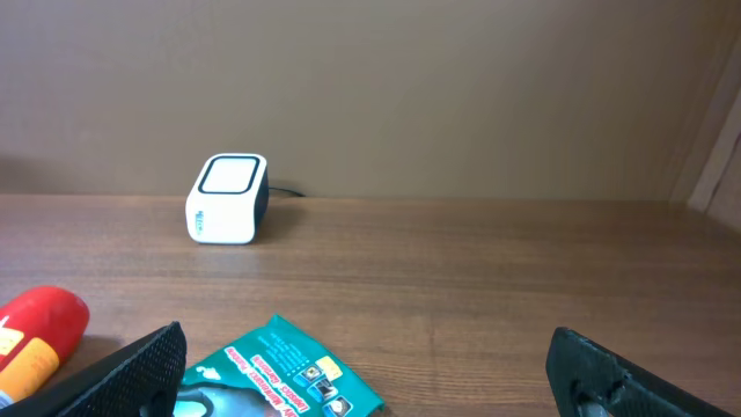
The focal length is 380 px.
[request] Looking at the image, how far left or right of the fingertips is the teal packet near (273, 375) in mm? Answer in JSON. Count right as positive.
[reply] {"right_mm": -71}
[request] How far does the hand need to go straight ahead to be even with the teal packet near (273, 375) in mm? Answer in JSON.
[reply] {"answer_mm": 132}
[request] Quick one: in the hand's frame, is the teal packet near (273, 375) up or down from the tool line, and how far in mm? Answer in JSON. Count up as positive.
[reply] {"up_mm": -162}
